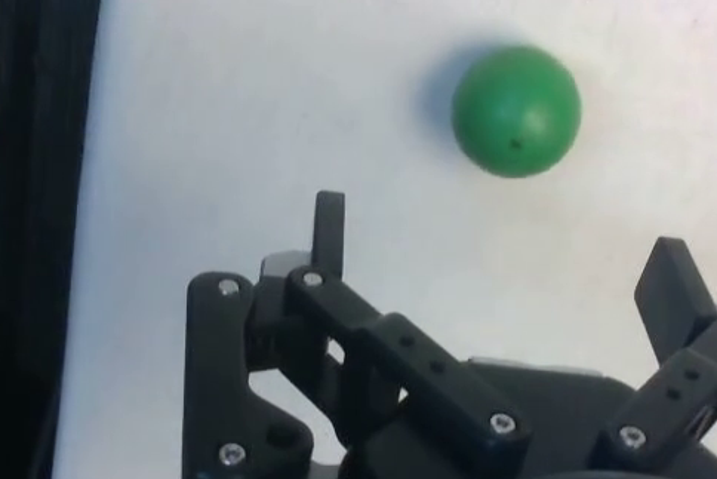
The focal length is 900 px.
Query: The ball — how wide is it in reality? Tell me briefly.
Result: About 0.043 meters across.
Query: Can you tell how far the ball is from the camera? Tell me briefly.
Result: 0.293 meters, roughly.
